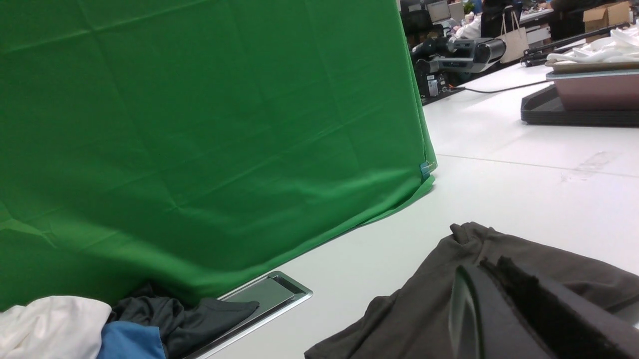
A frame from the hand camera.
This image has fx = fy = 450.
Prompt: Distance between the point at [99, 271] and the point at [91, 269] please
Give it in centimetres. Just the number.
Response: 1.0

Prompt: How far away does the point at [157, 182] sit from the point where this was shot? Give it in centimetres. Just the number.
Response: 65.5

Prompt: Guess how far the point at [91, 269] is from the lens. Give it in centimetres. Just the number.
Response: 62.2

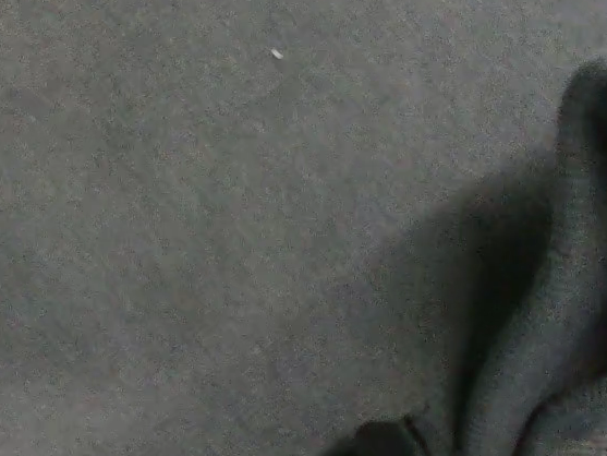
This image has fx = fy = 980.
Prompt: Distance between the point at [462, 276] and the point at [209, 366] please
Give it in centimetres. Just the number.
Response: 3.3

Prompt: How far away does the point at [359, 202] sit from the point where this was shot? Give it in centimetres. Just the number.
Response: 12.2

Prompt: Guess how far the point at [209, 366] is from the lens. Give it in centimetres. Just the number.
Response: 11.7

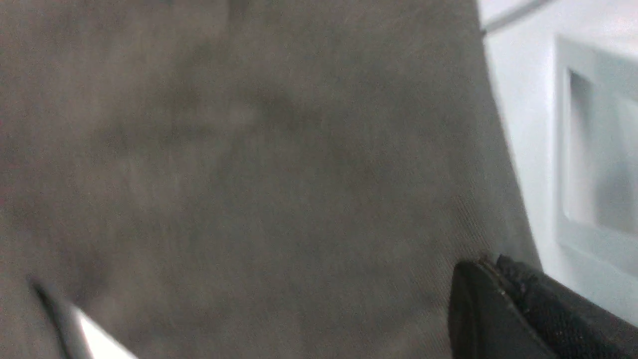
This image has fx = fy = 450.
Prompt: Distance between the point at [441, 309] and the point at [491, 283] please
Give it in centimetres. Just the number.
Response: 3.1

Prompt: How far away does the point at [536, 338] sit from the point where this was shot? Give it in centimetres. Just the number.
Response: 8.8

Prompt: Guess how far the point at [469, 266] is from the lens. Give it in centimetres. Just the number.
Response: 11.2

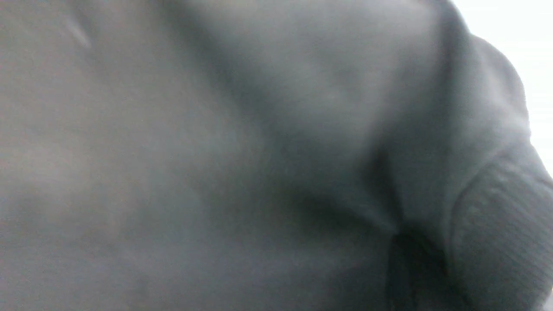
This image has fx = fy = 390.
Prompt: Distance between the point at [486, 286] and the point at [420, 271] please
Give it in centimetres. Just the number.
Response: 1.4

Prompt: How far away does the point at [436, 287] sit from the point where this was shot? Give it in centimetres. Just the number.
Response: 8.8

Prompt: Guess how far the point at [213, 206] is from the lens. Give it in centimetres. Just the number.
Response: 16.2

